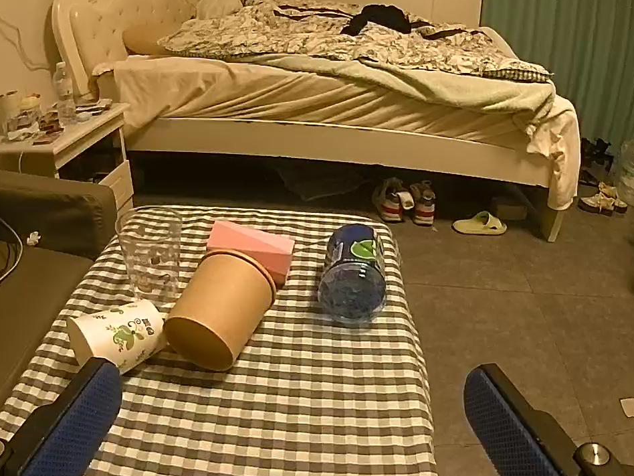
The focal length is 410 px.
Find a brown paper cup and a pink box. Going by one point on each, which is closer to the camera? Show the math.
Brown paper cup: pixel (215, 315), depth ~ 34.5 cm
Pink box: pixel (270, 249), depth ~ 46.8 cm
Compare the depths: 34.5 < 46.8
Closer: brown paper cup
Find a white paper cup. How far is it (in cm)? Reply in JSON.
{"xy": [126, 333], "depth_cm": 33.8}
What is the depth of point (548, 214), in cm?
155.6
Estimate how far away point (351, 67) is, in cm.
136.8
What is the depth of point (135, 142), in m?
1.536
